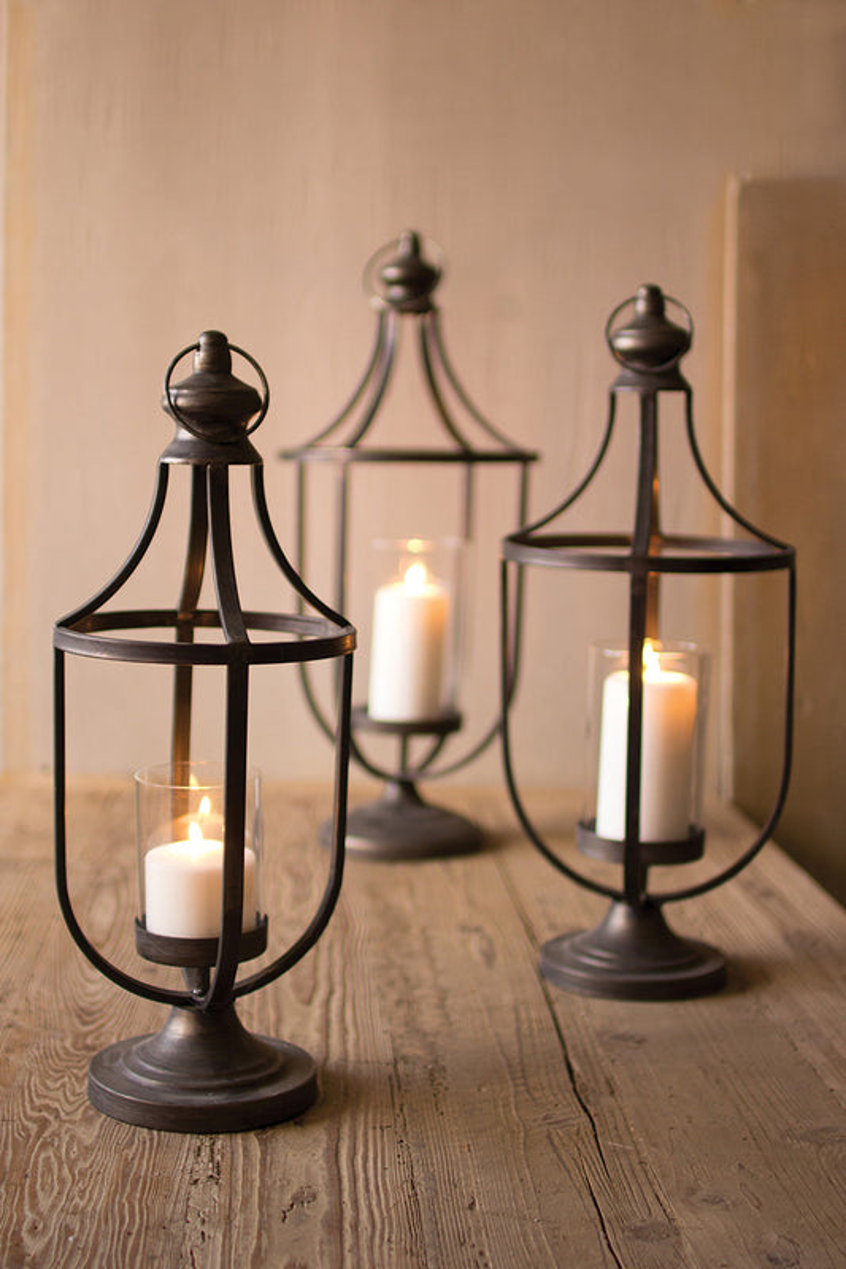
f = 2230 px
I need to know which of the lantern pedestal base seen at (202,1076) and the glass candle holder seen at (657,744) is farther from the camera. -> The glass candle holder.
Which is the bigger of the two objects in reality, the glass candle holder seen at (657,744) or the metal lantern seen at (181,789)? -> The metal lantern.
How wide must the gripper open to fit around the metal lantern seen at (181,789)? A rough figure will do. Say it as you would aloud. -> Seventeen centimetres.
Could you tell me the width of the metal ring band seen at (191,425)? A rough figure will do. Say it as you would aloud. -> Six centimetres.
Estimate the distance that separates the metal ring band seen at (191,425) and the metal lantern seen at (181,789). A rough figure will do. Say it as you would aloud. -> Twenty-two centimetres.
I need the width of the glass candle holder seen at (657,744). A rough figure will do. Say it as you would aloud. -> Eight centimetres.
Along its longest axis, how long is the lantern pedestal base seen at (202,1076)? A rough figure will do. Say it as you would aloud. -> Fourteen centimetres.
